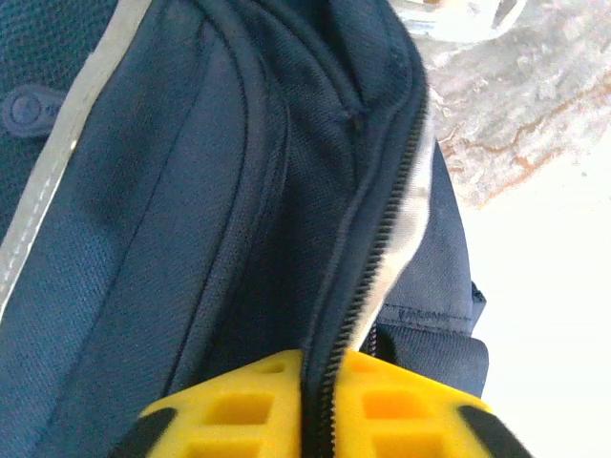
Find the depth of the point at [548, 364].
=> The depth is 0.164 metres.
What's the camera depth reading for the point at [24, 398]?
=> Roughly 0.103 metres from the viewpoint.
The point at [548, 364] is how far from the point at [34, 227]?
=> Just about 0.203 metres.
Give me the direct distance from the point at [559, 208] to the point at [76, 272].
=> They're about 0.194 metres apart.
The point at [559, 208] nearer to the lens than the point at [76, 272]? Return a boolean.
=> False
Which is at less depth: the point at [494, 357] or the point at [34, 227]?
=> The point at [34, 227], by the look of it.
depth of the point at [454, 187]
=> About 0.172 metres from the camera.
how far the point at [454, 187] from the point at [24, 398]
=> Just about 0.176 metres.
